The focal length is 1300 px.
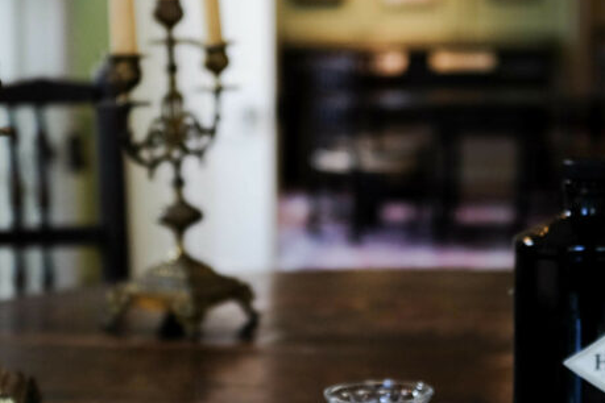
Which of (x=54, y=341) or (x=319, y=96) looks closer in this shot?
(x=54, y=341)

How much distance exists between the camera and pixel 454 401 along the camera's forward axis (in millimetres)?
1263

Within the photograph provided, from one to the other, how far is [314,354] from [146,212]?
12.4 ft

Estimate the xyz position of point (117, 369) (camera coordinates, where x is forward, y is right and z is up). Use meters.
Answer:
(1.41, -0.20, -0.18)

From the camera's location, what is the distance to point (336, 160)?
691 centimetres

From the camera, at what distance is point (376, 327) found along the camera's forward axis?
162cm

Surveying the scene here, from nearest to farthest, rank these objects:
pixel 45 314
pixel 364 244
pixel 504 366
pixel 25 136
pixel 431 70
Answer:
pixel 504 366 < pixel 45 314 < pixel 25 136 < pixel 364 244 < pixel 431 70

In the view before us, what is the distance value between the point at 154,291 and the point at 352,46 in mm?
7378

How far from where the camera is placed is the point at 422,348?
1500mm

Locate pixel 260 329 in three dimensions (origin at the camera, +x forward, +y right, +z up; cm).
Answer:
(161, -5, -16)

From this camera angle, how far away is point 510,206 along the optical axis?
8170 mm

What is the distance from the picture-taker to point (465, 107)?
6641 millimetres

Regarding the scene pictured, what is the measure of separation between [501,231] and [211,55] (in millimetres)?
5745

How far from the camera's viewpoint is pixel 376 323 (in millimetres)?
1648

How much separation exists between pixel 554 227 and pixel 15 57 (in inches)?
148

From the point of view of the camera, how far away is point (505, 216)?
7734mm

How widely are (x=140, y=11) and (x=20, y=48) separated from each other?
769 millimetres

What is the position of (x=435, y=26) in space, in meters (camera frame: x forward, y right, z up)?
(8.87, 0.91, 1.20)

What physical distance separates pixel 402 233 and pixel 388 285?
211 inches

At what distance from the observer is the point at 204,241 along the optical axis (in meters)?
5.19

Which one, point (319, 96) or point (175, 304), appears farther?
point (319, 96)

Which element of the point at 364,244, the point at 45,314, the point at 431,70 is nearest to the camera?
the point at 45,314
